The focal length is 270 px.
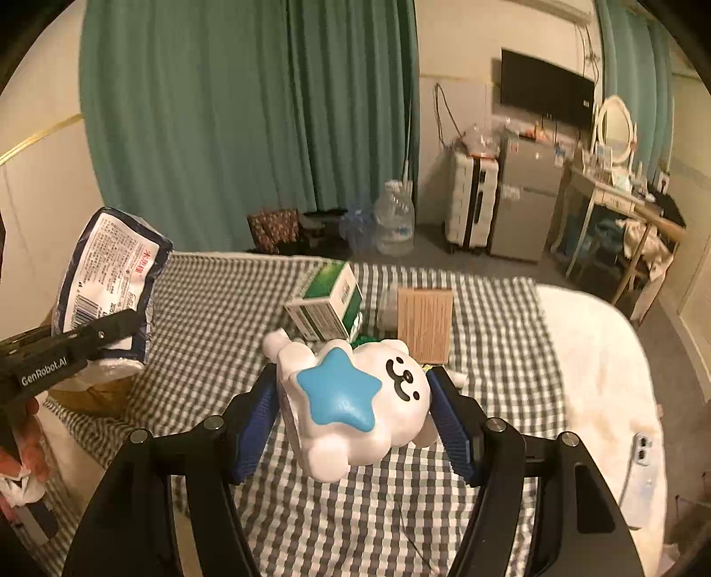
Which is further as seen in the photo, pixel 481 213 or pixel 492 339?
pixel 481 213

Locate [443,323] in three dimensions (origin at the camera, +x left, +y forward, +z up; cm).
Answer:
(-11.5, 34.4, -3.4)

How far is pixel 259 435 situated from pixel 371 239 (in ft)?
5.386

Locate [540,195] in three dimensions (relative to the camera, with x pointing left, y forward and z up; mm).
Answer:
(-1091, 1268, 603)

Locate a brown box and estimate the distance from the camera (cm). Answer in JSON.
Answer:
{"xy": [424, 321], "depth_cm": 34.9}

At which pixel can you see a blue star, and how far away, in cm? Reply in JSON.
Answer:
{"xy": [355, 399], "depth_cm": 8.0}

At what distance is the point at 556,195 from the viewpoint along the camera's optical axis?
1.238 metres

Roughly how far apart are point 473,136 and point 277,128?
4.199ft

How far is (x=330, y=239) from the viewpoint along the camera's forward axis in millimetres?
1730

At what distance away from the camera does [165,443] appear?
0.193 feet

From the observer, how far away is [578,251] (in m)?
1.342

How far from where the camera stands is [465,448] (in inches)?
2.58

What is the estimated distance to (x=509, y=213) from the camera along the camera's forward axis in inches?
54.86

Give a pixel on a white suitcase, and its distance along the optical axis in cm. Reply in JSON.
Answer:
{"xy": [470, 206], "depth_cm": 145.6}

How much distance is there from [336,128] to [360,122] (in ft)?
0.626

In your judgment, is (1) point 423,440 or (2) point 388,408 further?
(1) point 423,440

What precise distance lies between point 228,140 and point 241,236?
572 millimetres

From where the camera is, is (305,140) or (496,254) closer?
(496,254)

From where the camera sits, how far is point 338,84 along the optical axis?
1527 mm

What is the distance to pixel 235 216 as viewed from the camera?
4.561 ft
